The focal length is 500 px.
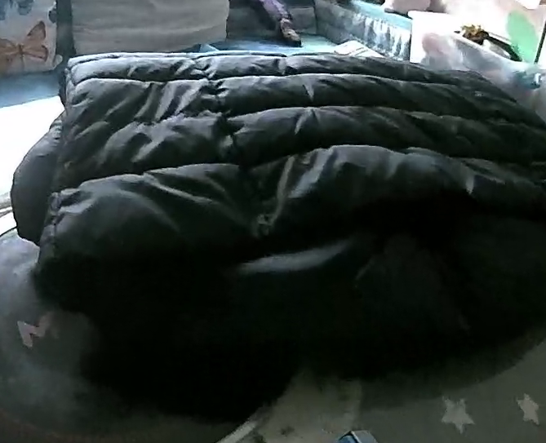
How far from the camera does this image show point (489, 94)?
0.528 metres

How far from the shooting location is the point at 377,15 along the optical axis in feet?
6.736

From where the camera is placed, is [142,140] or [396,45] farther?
[396,45]

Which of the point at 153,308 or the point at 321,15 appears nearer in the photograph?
the point at 153,308

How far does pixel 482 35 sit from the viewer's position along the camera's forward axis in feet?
5.265

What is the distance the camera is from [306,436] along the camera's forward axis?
0.298 m

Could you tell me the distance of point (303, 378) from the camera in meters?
0.336

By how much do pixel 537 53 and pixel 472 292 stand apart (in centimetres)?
144.1

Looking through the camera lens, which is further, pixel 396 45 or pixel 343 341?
pixel 396 45

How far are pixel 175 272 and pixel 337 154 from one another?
152 mm

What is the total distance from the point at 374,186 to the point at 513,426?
20.3 cm

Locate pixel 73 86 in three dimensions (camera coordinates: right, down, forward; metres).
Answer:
(-0.159, -0.117, 0.386)

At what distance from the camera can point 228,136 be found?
370 millimetres

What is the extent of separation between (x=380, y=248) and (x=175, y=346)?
0.513 feet

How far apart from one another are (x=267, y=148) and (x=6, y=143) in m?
0.362

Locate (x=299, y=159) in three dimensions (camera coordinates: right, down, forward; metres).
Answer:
(0.021, -0.046, 0.369)

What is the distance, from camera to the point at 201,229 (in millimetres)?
310

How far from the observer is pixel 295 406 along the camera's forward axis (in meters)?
0.316

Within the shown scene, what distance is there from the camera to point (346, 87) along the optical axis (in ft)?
1.456

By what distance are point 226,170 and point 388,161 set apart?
12.7 centimetres

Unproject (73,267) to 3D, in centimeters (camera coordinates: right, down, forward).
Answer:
(-11.9, 2.7, 28.4)
